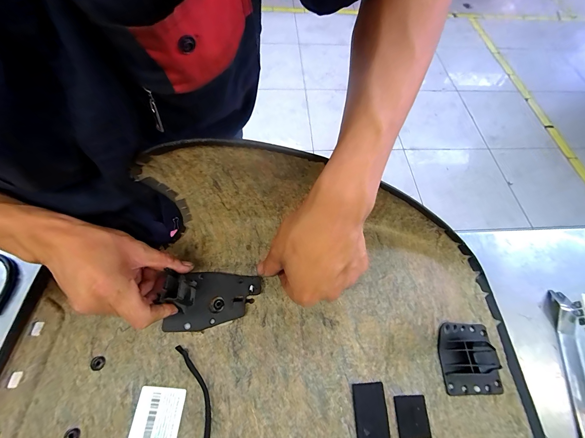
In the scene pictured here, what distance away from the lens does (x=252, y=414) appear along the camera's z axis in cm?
26.3

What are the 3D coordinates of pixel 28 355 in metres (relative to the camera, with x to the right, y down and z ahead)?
(-0.281, 0.146, 0.278)

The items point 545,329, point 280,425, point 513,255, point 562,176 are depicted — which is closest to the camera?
point 280,425

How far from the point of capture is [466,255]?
361mm

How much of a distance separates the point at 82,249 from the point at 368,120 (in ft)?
0.927

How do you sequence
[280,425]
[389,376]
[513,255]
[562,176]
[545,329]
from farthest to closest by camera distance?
1. [562,176]
2. [513,255]
3. [545,329]
4. [389,376]
5. [280,425]

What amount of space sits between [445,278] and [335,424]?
0.735 ft

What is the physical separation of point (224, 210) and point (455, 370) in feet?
1.143

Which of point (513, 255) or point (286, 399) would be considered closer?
point (286, 399)

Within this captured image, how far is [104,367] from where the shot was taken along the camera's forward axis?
29.0 centimetres

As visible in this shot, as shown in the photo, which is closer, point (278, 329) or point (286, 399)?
point (286, 399)

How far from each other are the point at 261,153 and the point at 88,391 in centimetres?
31.2

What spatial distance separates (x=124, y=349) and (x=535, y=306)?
1.782 feet

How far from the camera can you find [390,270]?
0.327m

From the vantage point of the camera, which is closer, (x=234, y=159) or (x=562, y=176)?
(x=234, y=159)

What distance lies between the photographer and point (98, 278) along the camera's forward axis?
0.778 ft

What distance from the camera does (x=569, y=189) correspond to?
1.352 metres

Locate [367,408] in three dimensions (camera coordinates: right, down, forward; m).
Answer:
(0.076, 0.191, 0.262)

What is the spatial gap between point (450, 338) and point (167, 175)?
392mm

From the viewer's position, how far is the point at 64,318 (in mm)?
304

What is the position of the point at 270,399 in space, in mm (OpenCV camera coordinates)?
(-22, 186, 267)

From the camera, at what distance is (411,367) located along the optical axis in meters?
0.302

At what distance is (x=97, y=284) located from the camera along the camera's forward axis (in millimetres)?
235
